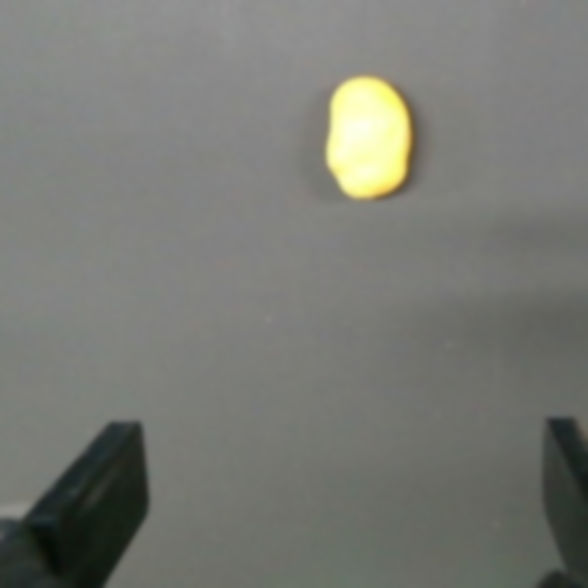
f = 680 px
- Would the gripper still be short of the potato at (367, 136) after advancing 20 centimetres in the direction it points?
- Yes
